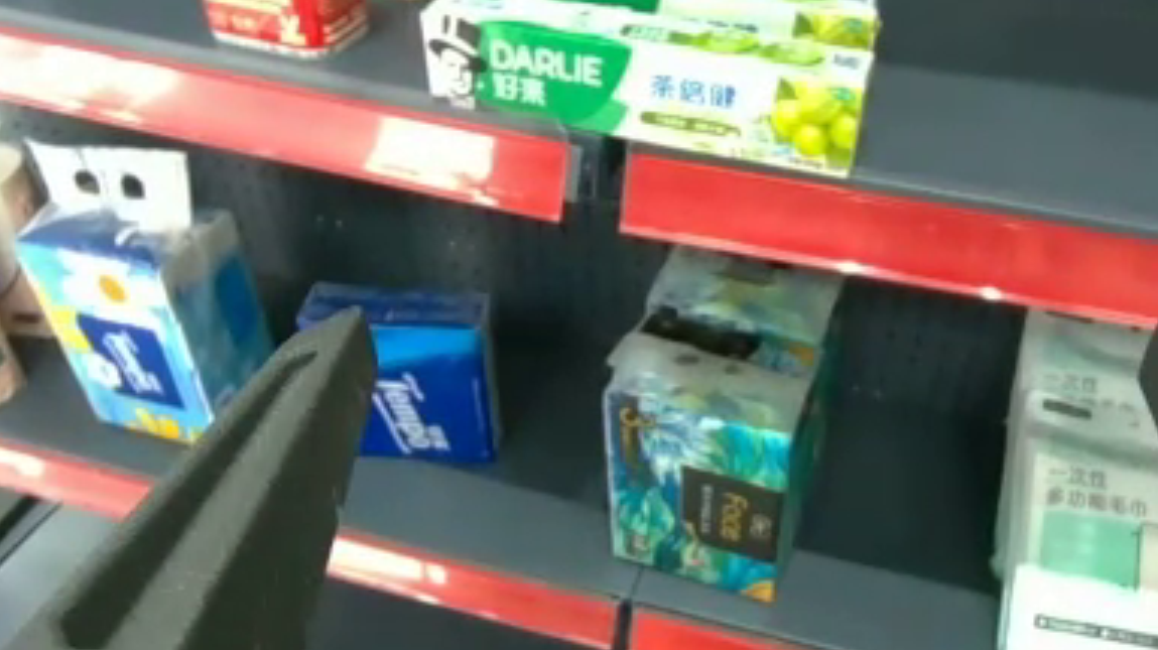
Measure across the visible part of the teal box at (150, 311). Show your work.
Real size: about 16.6 cm
Endpoints: (64, 353), (242, 268)
Apparent size = sqrt((242 - 64)^2 + (353 - 268)^2) = 197 px
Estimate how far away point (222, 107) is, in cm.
54.0
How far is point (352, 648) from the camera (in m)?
1.152
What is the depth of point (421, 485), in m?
0.860
